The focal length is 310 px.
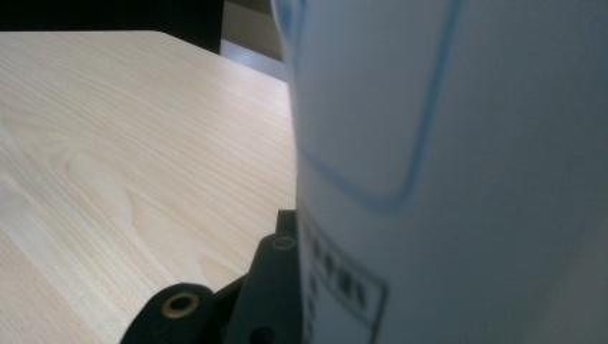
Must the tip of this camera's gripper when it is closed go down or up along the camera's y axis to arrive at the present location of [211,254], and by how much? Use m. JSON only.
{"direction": "down", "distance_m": 0.047}

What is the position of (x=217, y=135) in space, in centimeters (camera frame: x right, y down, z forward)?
(-9.4, -4.0, 33.9)

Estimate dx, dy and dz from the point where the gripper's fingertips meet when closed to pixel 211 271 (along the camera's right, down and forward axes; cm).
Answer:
(-6.5, 5.5, 7.9)

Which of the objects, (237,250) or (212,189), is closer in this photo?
(237,250)

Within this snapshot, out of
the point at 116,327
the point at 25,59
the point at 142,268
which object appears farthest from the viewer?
the point at 25,59

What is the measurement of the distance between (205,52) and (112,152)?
0.405 metres

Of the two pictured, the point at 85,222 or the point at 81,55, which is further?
the point at 81,55

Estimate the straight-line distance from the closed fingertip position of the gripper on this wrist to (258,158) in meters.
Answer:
0.212

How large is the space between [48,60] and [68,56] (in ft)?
0.105

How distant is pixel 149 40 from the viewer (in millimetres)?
596

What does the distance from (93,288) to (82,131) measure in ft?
0.614

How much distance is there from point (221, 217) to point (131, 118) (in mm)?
181

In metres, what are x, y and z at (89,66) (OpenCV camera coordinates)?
(-0.293, -0.145, 0.425)

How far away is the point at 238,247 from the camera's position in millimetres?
212

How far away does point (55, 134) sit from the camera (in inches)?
10.98

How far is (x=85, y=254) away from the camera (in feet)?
0.596

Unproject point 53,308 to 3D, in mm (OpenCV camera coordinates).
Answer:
(-123, 67, 152)

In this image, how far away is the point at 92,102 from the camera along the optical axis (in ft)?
1.124

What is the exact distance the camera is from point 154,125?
0.328m

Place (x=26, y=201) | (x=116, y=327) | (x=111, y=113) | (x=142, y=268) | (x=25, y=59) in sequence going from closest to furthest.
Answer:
(x=116, y=327) < (x=142, y=268) < (x=26, y=201) < (x=111, y=113) < (x=25, y=59)

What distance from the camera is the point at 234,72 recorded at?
53.9cm

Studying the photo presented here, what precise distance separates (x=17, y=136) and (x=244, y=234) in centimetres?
21.9

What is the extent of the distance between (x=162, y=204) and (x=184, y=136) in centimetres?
11.1

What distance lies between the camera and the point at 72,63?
42.1cm

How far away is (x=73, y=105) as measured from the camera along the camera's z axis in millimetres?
328

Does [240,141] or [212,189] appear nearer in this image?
[212,189]
